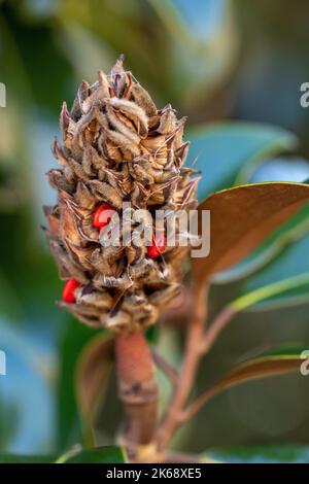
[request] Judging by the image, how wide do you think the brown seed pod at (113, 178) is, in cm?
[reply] Roughly 4.5 cm
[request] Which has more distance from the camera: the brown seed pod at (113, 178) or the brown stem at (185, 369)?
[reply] The brown stem
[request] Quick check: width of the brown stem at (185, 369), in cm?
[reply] Roughly 0.5 cm
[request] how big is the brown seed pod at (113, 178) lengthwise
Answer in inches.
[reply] Roughly 3.3 in
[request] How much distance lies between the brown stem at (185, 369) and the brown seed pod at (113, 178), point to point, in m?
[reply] Roughly 0.110 m
